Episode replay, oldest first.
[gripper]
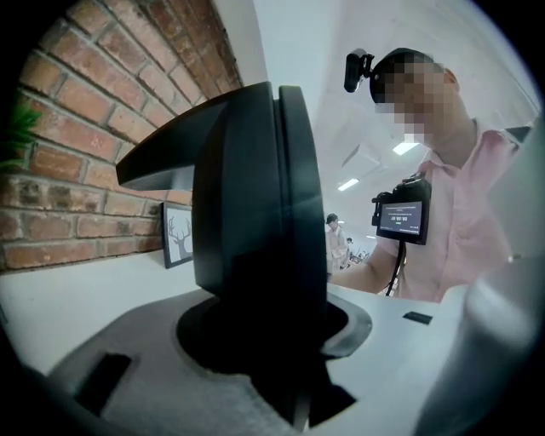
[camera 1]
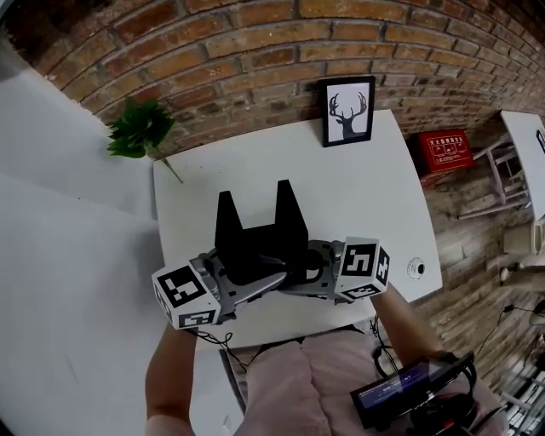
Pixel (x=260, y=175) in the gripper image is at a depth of 62 mm.
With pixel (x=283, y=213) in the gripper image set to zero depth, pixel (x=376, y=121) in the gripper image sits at 1409 mm.
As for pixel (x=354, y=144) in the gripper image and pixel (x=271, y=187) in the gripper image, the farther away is pixel (x=354, y=144) in the gripper image.
